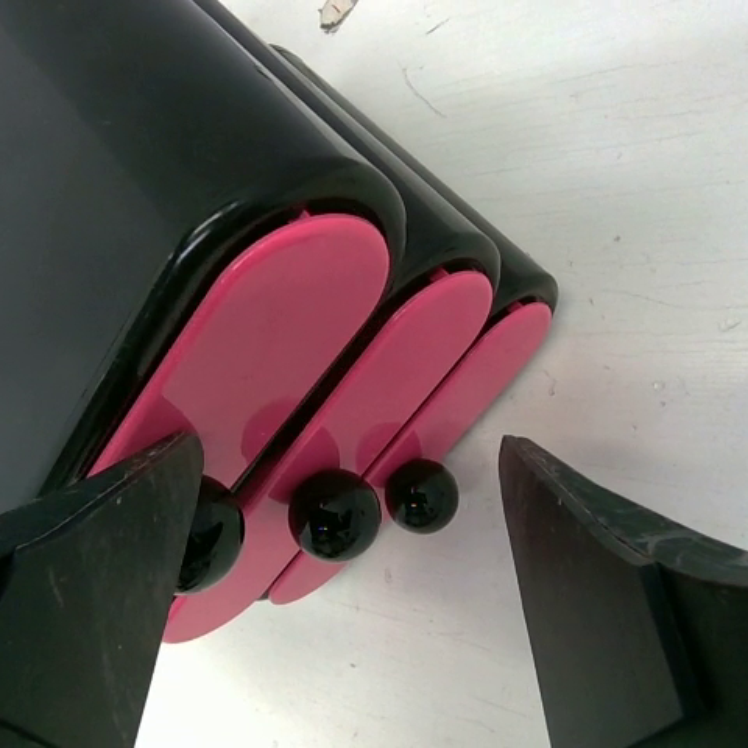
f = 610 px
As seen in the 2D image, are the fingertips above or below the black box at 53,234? In the 2D image, the fingertips are below the black box at 53,234.
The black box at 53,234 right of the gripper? No
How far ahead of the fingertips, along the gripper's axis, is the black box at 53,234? That'd be 3.5 centimetres.
